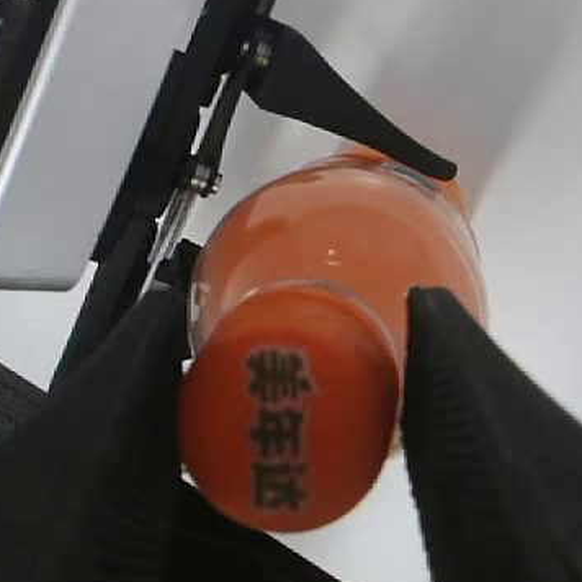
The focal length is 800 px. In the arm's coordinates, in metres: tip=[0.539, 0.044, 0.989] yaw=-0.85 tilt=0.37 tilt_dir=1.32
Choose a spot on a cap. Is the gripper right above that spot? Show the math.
Cap: at (288, 429)
Spot straight below the gripper: (298, 352)
Error right in the picture: about 0.003 m
Error up in the picture: about -0.003 m
Picture right, in the arm's axes = (cos(yaw), sin(yaw)) = (cos(-0.85), sin(-0.85)) = (0.660, -0.751)
Picture up, in the arm's axes = (-sin(yaw), cos(yaw)) = (0.751, 0.660)
Move = error right * picture right + error up * picture up = 0.003 * (0.660, -0.751) + (-0.003) * (0.751, 0.660) = (0.000, -0.004) m
New position = tip + move = (0.539, 0.044) + (0.000, -0.004) = (0.539, 0.040) m
Distance to move = sqrt(0.000^2 + (-0.004)^2) = 0.004 m
Lined up (within 0.02 m)? 0.004 < 0.02, so yes
